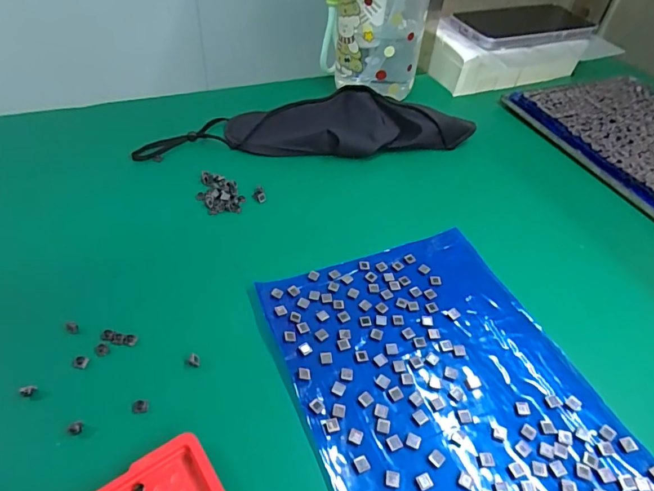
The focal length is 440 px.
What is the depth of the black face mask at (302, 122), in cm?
38.1
